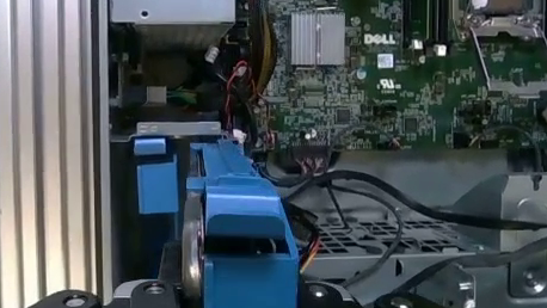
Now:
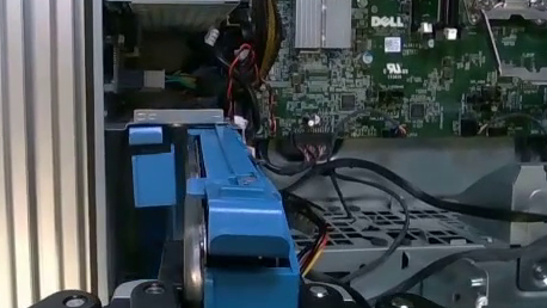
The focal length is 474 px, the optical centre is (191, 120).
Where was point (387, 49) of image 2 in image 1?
[380, 65]
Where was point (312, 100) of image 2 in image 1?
[308, 115]
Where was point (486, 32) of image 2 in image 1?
[475, 49]
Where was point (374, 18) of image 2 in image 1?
[367, 36]
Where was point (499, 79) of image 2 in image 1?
[489, 93]
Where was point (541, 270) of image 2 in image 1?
[532, 277]
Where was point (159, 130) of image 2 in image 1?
[162, 142]
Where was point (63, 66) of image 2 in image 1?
[71, 83]
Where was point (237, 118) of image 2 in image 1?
[235, 132]
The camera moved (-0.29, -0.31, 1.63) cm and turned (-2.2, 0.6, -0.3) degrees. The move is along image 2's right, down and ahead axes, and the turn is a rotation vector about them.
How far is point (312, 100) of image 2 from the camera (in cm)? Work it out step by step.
In image 1: (308, 115)
Lens distortion: small
With the camera's turn undone = (308, 115) rotated by (2.2, -0.6, 0.3) degrees = (303, 97)
Disparity in x = 303 - 312 = -9 px, too small to triangulate
Estimated depth: about 37.3 cm
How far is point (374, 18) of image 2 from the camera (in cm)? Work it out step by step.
In image 1: (367, 36)
Lens distortion: small
With the camera's turn undone = (367, 36) rotated by (2.2, -0.6, 0.3) degrees = (363, 18)
Disparity in x = 363 - 374 = -11 px
Pixels from centre = 363 - 191 = 172 px
Depth = (focal length * move right - pixels from centre * move ahead) / disparity = (474 * (-0.29) - 172 * 1.63) / (-11) = (-137.46 - 280.36) / (-11) = -417.82 / (-11) = 38.0 cm
